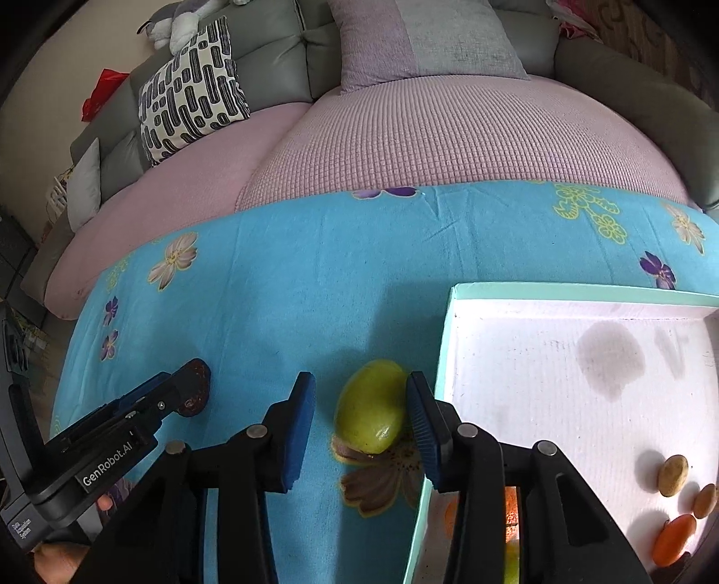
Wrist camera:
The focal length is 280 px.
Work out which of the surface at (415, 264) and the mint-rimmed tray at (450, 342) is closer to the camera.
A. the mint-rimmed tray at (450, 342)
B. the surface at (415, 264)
A. the mint-rimmed tray at (450, 342)
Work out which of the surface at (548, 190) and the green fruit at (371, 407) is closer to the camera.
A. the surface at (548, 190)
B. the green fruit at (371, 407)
B. the green fruit at (371, 407)
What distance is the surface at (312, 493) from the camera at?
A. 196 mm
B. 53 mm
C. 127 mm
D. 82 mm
C. 127 mm
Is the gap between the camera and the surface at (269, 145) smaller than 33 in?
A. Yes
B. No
A. Yes
